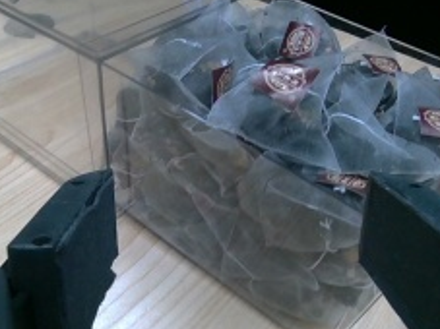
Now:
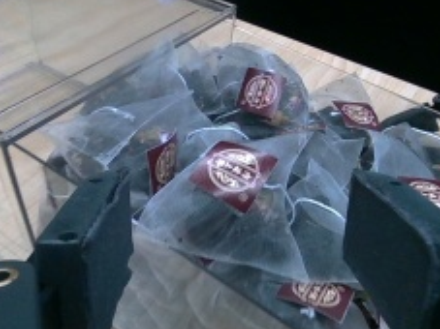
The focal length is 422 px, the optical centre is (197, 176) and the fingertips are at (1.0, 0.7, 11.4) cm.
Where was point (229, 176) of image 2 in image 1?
[281, 82]
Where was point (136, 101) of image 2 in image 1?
[199, 38]
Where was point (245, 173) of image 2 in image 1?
[293, 80]
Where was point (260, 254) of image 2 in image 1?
[303, 150]
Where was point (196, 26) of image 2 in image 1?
out of view
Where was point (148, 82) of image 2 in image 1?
[205, 31]
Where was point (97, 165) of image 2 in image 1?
[171, 81]
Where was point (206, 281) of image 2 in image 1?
[259, 164]
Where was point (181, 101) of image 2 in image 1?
[236, 39]
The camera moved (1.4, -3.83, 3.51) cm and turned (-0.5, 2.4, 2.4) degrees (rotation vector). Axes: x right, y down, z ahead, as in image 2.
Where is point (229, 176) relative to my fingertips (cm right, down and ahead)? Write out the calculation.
Same point in image 1: (281, 82)
Lens distortion: small
Without the rotation = (281, 82) rotated by (0.5, -2.4, -2.4) degrees = (259, 76)
Parallax in y = 76 - 176 = -100 px
Pixels from centre = 76 - 176 = -100 px
Depth = (focal length · move down - pixels from centre · move ahead) / parallax = (422 · (-3.83) - (-100) · 3.51) / (-100) = (-1616.26 - (-351)) / (-100) = -1265.26 / (-100) = 12.7 cm
Right of the camera = (x - centre x) · depth / focal length = (229 - 197) · 12.7 / 422 = 1.0 cm
Down from the camera = (y - centre y) · depth / focal length = (176 - 176) · 12.7 / 422 = 0.0 cm
From the fingertips = (right, down, depth) - fingertips = (1.0, 0.0, 12.7) - (1.0, 0.7, 11.4) = (0.0, -0.7, 1.3) cm
Between the fingers? no
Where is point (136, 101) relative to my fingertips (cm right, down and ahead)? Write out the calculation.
Same point in image 1: (199, 38)
Lens distortion: small
Without the rotation = (199, 38) rotated by (0.5, -2.4, -2.4) degrees = (175, 34)
Parallax in y = 34 - 101 = -67 px
Pixels from centre = 34 - 176 = -142 px
Depth = (focal length · move down - pixels from centre · move ahead) / parallax = (422 · (-3.83) - (-142) · 3.51) / (-67) = (-1616.26 - (-498.42)) / (-67) = -1117.84 / (-67) = 16.7 cm
Right of the camera = (x - centre x) · depth / focal length = (136 - 197) · 16.7 / 422 = -2.4 cm
Down from the camera = (y - centre y) · depth / focal length = (101 - 176) · 16.7 / 422 = -3.0 cm
From the fingertips = (right, down, depth) - fingertips = (-2.4, -3.0, 16.7) - (1.0, 0.7, 11.4) = (-3.4, -3.7, 5.3) cm
Between the fingers? no
